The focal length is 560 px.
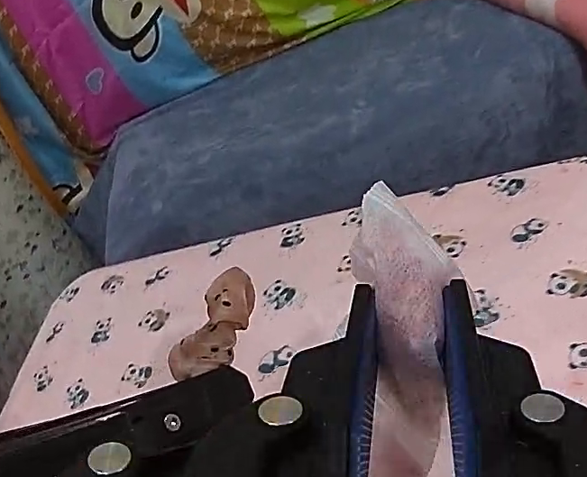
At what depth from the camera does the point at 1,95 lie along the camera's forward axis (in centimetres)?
85.9

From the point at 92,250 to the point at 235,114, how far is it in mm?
387

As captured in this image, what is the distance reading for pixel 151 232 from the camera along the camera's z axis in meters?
0.69

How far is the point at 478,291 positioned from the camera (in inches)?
15.99

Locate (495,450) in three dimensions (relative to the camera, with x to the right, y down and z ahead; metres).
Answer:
(0.028, 0.032, 0.074)

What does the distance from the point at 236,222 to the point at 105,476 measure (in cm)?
61.0

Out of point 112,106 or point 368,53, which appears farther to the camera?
point 112,106

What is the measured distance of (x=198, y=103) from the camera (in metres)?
0.94

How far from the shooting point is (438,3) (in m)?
0.93

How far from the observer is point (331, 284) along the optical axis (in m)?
0.48

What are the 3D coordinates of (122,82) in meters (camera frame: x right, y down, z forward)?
(-0.312, -0.262, 0.934)

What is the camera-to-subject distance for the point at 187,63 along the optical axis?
0.95 meters

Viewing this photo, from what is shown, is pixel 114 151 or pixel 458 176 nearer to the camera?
pixel 458 176

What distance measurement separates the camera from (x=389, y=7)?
0.99 metres

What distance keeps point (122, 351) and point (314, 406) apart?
1.588 ft

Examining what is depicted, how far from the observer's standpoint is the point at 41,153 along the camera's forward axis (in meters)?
0.96

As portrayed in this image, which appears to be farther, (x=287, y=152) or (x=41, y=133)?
(x=41, y=133)

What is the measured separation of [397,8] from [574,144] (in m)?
0.45

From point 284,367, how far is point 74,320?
0.990 feet

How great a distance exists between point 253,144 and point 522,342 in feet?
1.59

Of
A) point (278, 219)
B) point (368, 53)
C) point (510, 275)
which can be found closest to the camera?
point (510, 275)

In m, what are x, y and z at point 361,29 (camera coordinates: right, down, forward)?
(0.115, -0.376, 0.956)

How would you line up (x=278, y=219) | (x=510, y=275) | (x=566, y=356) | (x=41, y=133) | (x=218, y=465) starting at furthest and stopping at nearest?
1. (x=41, y=133)
2. (x=278, y=219)
3. (x=510, y=275)
4. (x=566, y=356)
5. (x=218, y=465)
